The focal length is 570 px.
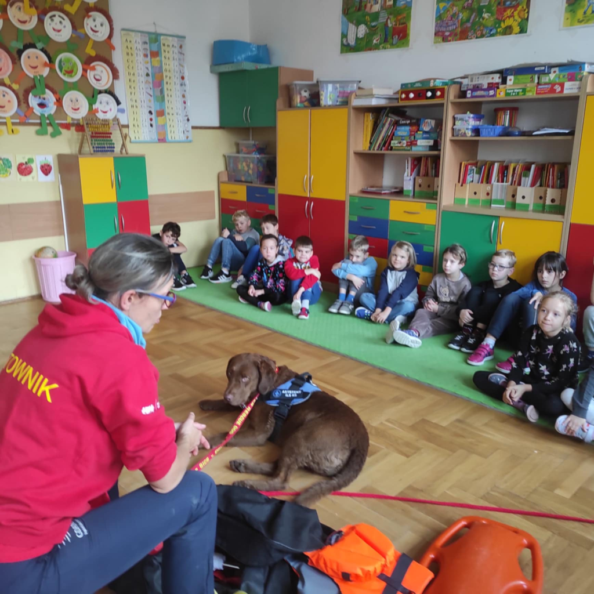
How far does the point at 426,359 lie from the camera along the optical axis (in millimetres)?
3514

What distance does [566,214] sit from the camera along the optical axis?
3592 mm

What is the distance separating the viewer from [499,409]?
9.42 ft

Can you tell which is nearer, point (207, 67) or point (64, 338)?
point (64, 338)

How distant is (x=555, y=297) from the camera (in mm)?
2707

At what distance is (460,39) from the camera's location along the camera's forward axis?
4.28 m

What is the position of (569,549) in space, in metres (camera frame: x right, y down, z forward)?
(0.91, 0.84, 1.88)

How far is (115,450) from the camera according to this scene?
4.00 feet

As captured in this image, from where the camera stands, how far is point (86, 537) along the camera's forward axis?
117 centimetres

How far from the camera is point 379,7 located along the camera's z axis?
4.71 metres

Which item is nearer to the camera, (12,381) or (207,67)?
(12,381)

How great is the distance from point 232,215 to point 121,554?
196 inches

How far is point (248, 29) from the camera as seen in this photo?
595cm

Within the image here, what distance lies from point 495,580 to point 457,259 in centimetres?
262

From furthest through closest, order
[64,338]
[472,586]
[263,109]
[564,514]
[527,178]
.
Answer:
[263,109] > [527,178] > [564,514] > [472,586] > [64,338]

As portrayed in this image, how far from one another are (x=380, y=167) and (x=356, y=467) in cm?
337

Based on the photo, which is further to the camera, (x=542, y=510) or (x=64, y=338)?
(x=542, y=510)

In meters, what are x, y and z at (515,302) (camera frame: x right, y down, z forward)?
(1.38, 0.03, 3.58)

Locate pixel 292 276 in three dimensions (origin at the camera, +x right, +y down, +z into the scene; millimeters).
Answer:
(-40, -162, 4582)

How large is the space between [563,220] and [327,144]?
208 centimetres

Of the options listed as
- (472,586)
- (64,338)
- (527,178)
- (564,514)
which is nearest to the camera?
(64,338)

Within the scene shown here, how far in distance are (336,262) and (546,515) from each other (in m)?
3.22

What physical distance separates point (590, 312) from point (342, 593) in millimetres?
2577
